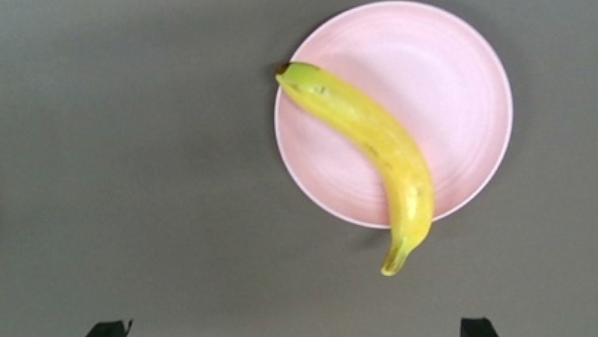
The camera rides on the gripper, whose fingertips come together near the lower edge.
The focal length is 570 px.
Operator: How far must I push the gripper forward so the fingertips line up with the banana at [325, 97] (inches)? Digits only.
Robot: 11.3
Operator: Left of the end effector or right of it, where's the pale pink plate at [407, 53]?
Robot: right
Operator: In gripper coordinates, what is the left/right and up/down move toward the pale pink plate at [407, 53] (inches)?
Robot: 3.1 right / 3.3 up
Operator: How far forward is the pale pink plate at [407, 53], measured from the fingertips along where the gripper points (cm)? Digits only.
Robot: 32.3
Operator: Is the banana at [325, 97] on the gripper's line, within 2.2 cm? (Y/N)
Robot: N.
